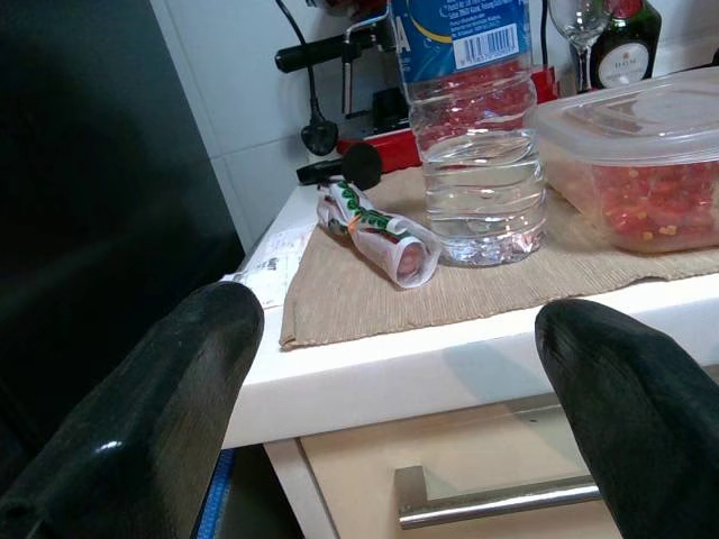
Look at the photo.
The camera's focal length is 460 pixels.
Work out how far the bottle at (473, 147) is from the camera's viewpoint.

216 millimeters

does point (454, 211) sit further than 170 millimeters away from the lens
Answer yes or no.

yes

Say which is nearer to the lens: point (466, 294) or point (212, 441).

point (212, 441)

